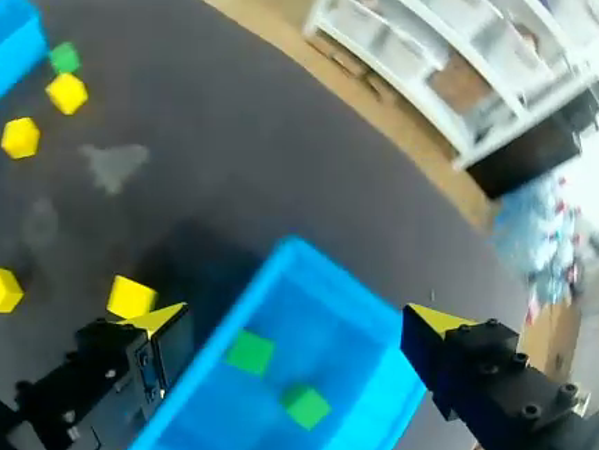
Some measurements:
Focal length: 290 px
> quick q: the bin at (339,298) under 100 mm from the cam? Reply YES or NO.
NO.
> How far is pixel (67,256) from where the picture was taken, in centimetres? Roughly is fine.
Roughly 21 cm.
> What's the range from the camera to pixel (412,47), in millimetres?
Roughly 1072 mm.
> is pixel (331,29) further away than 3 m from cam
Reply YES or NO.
NO.
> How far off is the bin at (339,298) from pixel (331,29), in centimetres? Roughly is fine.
Roughly 147 cm.
